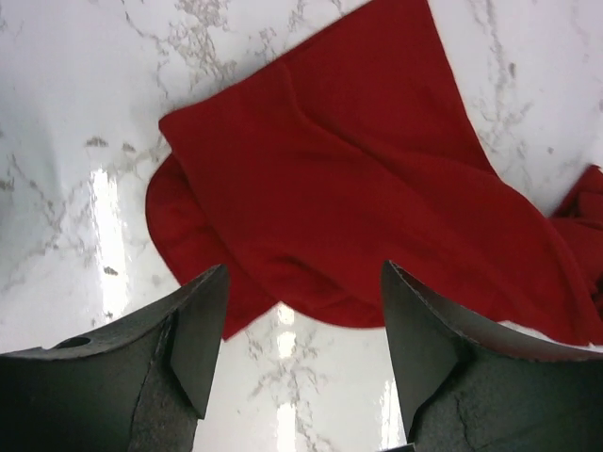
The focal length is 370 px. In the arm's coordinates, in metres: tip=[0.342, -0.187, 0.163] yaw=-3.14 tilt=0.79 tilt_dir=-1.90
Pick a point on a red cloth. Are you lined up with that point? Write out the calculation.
Red cloth: at (335, 164)
Where the gripper would land, going straight down: (249, 229)
Error right in the picture ≈ 0.069 m
Error up in the picture ≈ 0.047 m
Picture right, in the arm's axes = (cos(yaw), sin(yaw)) = (cos(-3.14), sin(-3.14)) = (-1.000, -0.002)
Picture up, in the arm's axes = (-sin(yaw), cos(yaw)) = (0.002, -1.000)
Move = error right * picture right + error up * picture up = 0.069 * (-1.000, -0.002) + 0.047 * (0.002, -1.000) = (-0.069, -0.047) m
New position = tip + move = (0.342, -0.187) + (-0.069, -0.047) = (0.273, -0.234) m
Distance to move = sqrt((-0.069)^2 + (-0.047)^2) = 0.083 m
Lined up (within 0.02 m)? 0.083 >= 0.02, so no
